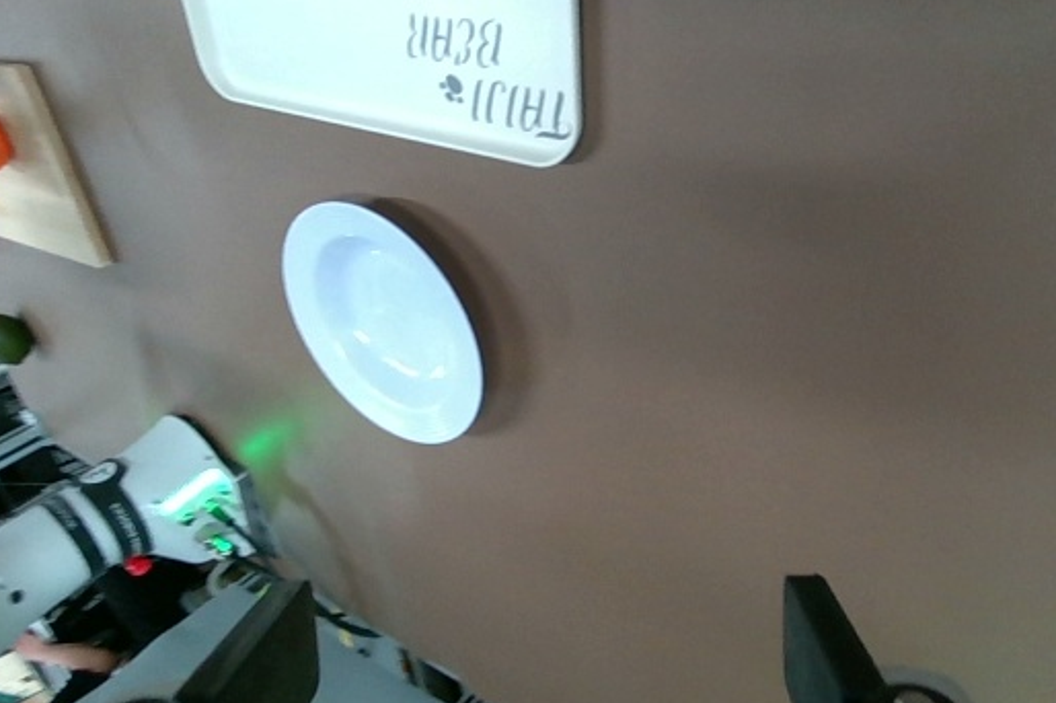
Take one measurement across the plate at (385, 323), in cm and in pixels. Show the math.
Actual size ≈ 21.9 cm
Opposite edges: (310, 206), (455, 438)
Size in the image = √((455 − 310)² + (438 − 206)²) = 274 px
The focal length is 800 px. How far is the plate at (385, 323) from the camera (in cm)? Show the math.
Distance from the camera = focal length × actual size / size in the image = 800 × 21.9 / 274 = 63.9 cm
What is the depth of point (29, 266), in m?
1.130
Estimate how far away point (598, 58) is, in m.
0.462
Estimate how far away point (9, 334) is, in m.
1.232
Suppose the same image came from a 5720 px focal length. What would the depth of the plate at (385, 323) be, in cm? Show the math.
Distance from the camera = focal length × actual size / size in the image = 5720 × 21.9 / 274 = 457.2 cm
